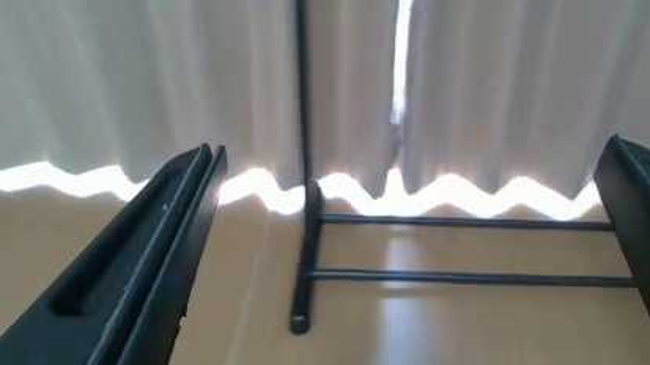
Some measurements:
Which of the two, point x=35, y=181 or point x=601, y=250, is further from the camera? Reply in plain English. It would be point x=35, y=181.
Please verify whether the lens is less than 200 cm from point x=616, y=276. Return a boolean. True
Say the depth of point x=430, y=92. (in centimetres) Reply in plain English. Somewhere near 100.5 cm.
What's the depth of point x=232, y=233 in this frame (centimetres)? Reply in plain English. I'd say 110.2 cm.
How far off is point x=472, y=189 from whoever took this picture (centimetres)? Reply in plain English. Point x=472, y=189 sits about 114.5 cm away.
What depth would a depth sensor at the camera report for point x=342, y=219 (centimetres)? Reply in plain English. 111.7 cm.
From point x=616, y=276, how far is point x=601, y=250 (centimetres)? Reply in plain English. Straight line: 7.5 cm.
